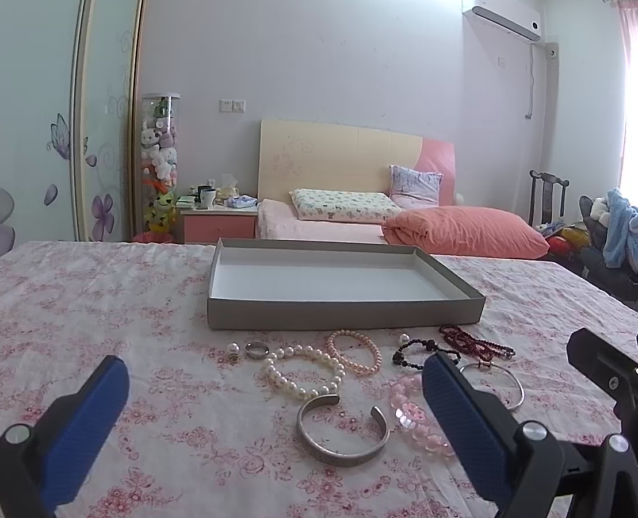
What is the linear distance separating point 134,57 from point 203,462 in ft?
8.116

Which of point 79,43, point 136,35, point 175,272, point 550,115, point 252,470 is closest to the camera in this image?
point 252,470

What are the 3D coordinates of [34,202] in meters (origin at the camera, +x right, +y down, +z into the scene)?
(-1.050, -0.216, 0.990)

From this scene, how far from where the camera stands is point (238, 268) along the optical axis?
49.3 centimetres

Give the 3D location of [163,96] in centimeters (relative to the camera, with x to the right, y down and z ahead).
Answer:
(-94.8, -102.8, 188.6)

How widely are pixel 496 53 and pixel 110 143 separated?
3057mm

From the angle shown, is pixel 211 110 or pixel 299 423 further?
pixel 211 110

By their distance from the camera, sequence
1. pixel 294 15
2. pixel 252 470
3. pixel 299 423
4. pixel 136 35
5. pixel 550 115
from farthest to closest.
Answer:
pixel 550 115 > pixel 294 15 > pixel 136 35 > pixel 299 423 > pixel 252 470

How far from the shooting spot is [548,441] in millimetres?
62

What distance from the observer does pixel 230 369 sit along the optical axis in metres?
0.287

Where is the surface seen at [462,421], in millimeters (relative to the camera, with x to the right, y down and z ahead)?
(40, 43, 84)

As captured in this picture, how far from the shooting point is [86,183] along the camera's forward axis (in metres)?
1.416

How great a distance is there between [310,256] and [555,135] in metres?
3.257

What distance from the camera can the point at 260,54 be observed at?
2084 mm

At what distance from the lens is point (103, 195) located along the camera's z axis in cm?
167.1

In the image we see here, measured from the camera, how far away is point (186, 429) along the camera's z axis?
213 mm

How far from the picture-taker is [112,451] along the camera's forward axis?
17.6 centimetres

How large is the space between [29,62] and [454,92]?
2754mm

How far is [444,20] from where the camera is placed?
2235 millimetres

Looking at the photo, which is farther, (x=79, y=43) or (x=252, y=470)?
(x=79, y=43)

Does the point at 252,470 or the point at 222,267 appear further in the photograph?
the point at 222,267

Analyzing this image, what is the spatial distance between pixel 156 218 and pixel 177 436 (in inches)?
84.05

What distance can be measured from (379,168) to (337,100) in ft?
1.842
